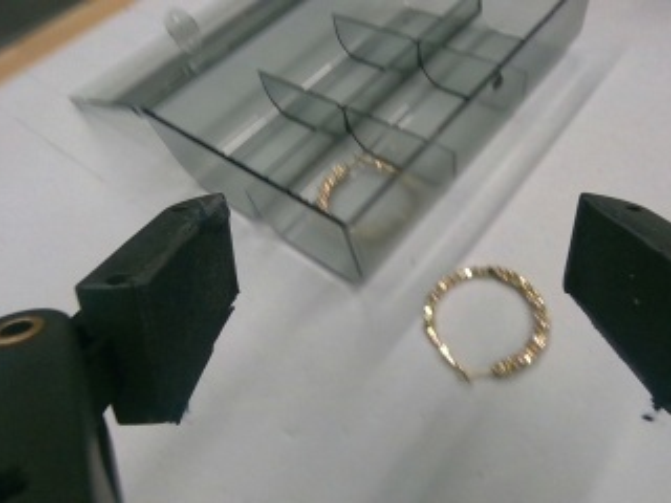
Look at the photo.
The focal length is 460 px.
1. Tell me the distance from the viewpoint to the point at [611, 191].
Maybe 182 mm.
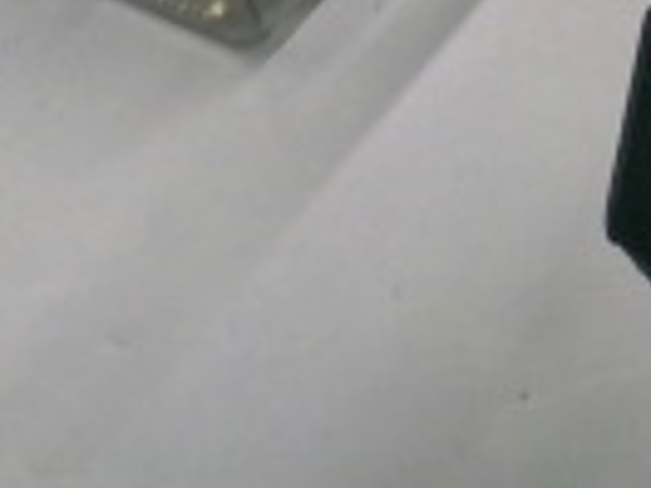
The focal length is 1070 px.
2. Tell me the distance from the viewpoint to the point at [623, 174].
Maybe 109 mm.
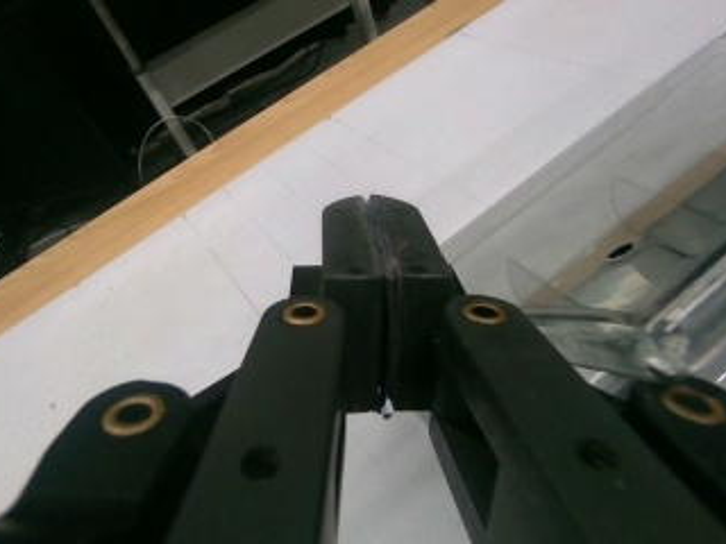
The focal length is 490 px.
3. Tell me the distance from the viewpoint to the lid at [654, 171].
Maybe 225 mm.
